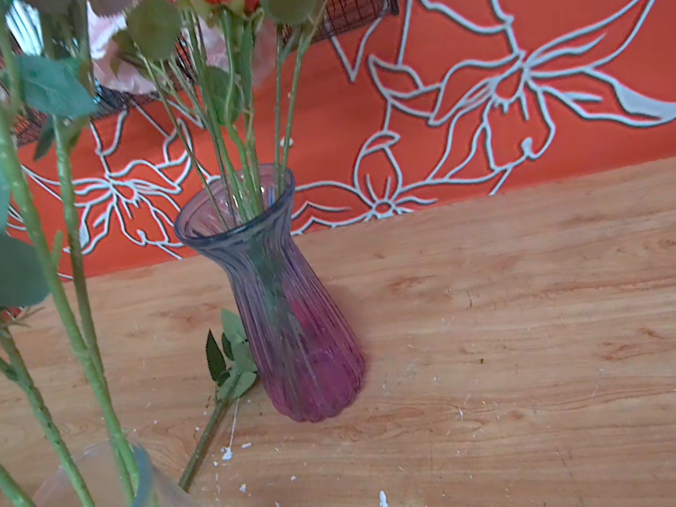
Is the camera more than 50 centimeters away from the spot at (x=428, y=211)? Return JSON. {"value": true}
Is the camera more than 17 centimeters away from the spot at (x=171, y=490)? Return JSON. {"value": true}
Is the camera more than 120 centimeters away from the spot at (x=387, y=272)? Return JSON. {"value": false}
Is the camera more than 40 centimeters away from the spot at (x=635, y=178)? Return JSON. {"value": true}
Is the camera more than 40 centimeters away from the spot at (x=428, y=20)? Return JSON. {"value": true}
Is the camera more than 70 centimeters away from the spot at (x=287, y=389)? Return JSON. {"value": false}
